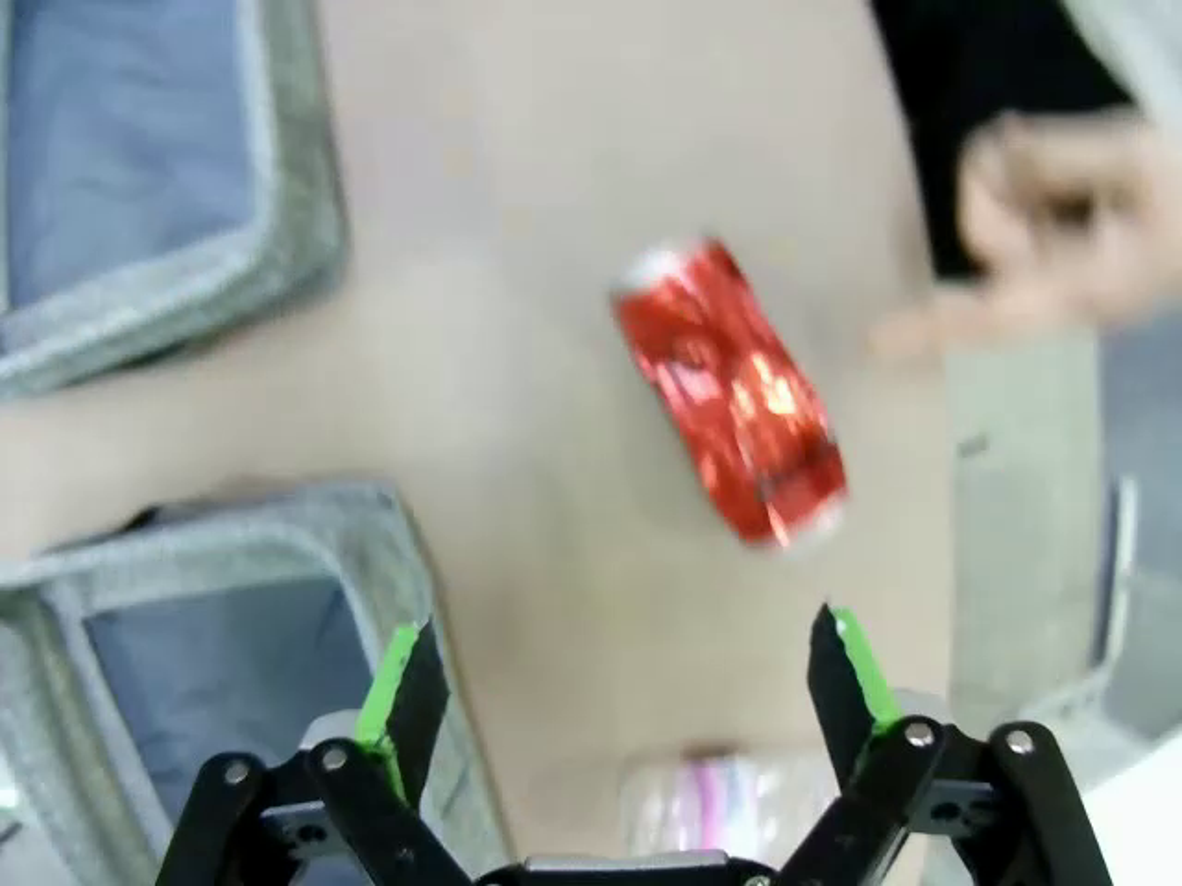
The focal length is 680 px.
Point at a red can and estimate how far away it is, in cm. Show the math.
Location: (748, 414)
Opposite edges: (676, 423), (792, 360)
Span in pixels = √((792 - 676)² + (423 - 360)²) = 132 px
Real span ≈ 5.5 cm
Depth = focal length · real span / span in pixels = 680 · 5.5 / 132 = 28.3 cm
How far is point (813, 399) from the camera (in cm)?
26.1
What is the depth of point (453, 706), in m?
0.293
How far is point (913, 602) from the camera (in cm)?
32.3
